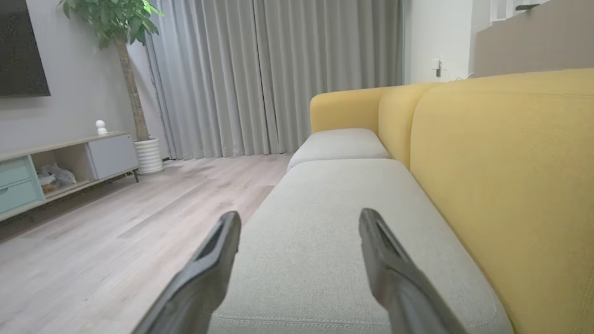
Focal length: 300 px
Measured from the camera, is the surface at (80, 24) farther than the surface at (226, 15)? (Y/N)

N.

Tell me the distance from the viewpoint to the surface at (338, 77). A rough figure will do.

3.4m, roughly.

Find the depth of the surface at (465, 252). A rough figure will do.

Maybe 0.6m.

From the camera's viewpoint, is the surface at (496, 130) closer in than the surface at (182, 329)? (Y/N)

N.

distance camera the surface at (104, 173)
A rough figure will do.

Its depth is about 2.5m.

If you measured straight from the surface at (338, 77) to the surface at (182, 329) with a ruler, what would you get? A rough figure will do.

3.5m

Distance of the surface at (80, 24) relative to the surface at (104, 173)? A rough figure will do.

Roughly 1.4m.

